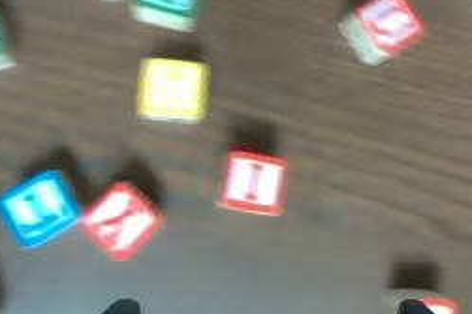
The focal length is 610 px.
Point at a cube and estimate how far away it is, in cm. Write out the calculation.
Pixel: (380, 27)
Edges: (352, 48), (411, 8)
Size in pixels = sqrt((411 - 352)^2 + (48 - 8)^2) = 71 px
Actual size: about 4.2 cm
Depth = focal length * actual size / size in pixels = 610 * 4.2 / 71 = 36.1 cm
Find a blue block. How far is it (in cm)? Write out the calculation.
Pixel: (38, 205)
Edges: (7, 227), (70, 192)
Size in pixels = sqrt((70 - 7)^2 + (227 - 192)^2) = 72 px
Actual size: about 3.5 cm
Depth = focal length * actual size / size in pixels = 610 * 3.5 / 72 = 29.7 cm
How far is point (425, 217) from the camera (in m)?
0.372
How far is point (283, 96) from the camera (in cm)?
36.6
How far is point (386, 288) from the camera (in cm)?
36.4
